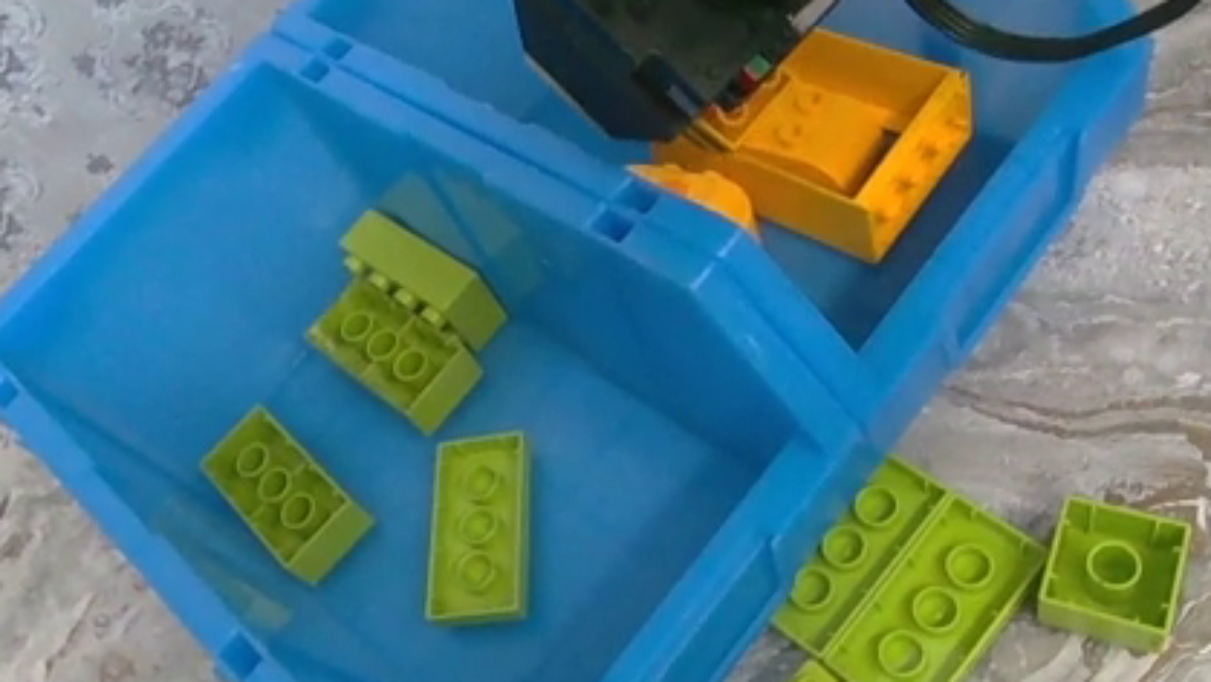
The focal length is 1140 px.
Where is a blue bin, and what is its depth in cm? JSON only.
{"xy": [706, 385], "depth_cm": 33.1}
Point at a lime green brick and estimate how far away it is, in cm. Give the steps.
Location: (258, 466)
Opposite edges: (252, 528), (316, 466)
Apparent size = √((316 − 252)² + (528 − 466)²) = 89 px
Physical size ≈ 3.1 cm
Distance = focal length × physical size ÷ apparent size = 1140 × 3.1 ÷ 89 = 39.7 cm
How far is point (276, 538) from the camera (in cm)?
39.6
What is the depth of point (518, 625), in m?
0.37
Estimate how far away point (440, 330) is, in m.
0.41
